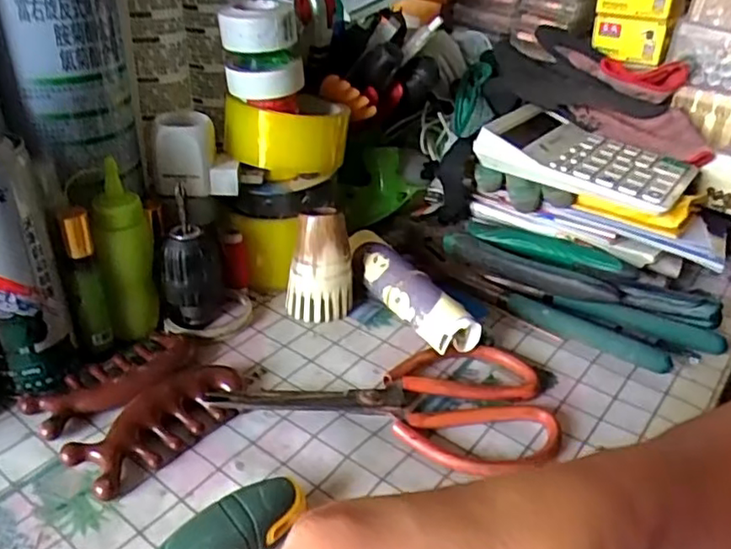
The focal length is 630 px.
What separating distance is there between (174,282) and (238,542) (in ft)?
0.630

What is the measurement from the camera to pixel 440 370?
420 millimetres

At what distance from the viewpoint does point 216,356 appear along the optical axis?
42.6 cm

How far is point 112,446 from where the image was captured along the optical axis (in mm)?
337

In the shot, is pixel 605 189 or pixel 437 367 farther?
pixel 605 189

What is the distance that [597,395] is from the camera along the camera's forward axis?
0.407 metres

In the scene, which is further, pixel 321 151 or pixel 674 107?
pixel 674 107

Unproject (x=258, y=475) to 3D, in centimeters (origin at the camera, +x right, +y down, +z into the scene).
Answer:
(-5.8, 10.8, 33.9)

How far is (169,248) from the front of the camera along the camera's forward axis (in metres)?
0.410

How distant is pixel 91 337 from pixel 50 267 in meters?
0.060

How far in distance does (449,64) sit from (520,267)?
9.96 inches

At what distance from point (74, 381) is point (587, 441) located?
1.017 feet

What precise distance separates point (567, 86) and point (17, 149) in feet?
1.455

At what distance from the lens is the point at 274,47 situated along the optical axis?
421 mm

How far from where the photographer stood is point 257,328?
0.454m

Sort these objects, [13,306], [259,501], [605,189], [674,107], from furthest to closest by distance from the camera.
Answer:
[674,107] > [605,189] > [13,306] > [259,501]

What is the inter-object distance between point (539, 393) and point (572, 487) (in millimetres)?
226

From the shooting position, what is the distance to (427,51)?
1.732 feet

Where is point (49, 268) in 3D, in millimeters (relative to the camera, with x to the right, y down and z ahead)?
(-179, -4, 358)

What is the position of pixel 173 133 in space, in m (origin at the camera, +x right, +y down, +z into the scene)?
(-0.127, -0.093, 0.418)

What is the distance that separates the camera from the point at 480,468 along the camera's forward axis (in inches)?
13.50

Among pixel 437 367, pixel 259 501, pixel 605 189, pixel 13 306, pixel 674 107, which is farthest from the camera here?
pixel 674 107

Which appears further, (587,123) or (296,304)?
(587,123)
